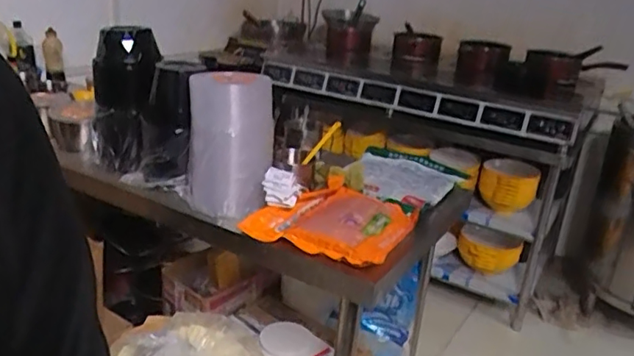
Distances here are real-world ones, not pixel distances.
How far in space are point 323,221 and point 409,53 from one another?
55.62 inches

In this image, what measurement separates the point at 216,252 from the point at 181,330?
0.336m

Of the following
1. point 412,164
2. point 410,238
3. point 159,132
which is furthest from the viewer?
point 412,164

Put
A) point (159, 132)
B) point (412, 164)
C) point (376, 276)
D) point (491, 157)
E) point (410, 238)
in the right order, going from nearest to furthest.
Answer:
point (376, 276)
point (410, 238)
point (159, 132)
point (412, 164)
point (491, 157)

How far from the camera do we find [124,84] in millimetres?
1372

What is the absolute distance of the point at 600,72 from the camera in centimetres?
197.4

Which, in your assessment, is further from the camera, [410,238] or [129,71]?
[129,71]

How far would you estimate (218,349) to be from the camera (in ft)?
4.152

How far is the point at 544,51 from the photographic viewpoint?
2107mm

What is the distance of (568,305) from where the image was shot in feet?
7.177

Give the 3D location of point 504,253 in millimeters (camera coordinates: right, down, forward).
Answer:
(701, 281, 2110)

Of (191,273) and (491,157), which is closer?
(191,273)

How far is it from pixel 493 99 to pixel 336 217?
0.955 metres

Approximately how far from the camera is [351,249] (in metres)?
1.062

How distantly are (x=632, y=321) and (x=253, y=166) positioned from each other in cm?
168.3

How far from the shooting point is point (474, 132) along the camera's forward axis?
78.78 inches

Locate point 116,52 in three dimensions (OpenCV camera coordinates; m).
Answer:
(-0.488, -0.305, 1.377)

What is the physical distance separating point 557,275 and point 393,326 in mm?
1015

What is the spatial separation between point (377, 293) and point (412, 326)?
56.4 cm

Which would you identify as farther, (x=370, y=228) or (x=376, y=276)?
(x=370, y=228)

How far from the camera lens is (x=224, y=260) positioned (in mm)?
1613

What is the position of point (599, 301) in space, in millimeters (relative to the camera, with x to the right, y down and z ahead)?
(1066, 468, 2138)

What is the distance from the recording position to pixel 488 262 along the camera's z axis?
2.184 metres
